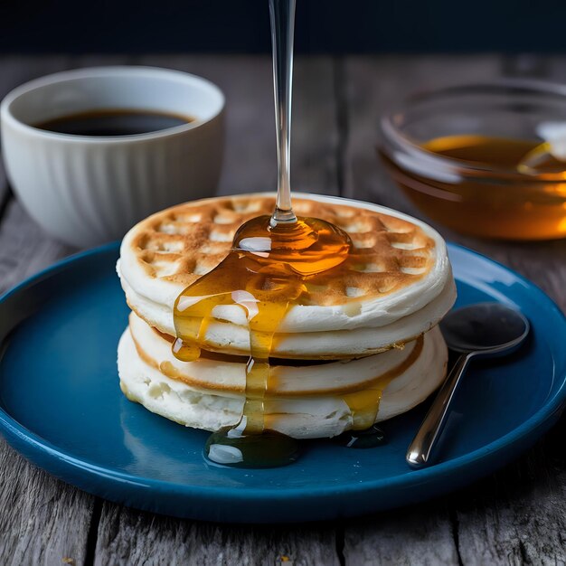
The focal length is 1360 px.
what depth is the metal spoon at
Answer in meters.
0.470 metres
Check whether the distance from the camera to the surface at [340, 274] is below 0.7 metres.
yes
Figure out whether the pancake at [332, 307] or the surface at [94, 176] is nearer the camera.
the pancake at [332, 307]
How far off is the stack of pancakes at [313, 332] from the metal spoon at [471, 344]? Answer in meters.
0.081 metres
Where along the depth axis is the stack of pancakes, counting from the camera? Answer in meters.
0.412 metres
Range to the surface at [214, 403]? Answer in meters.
0.428 metres
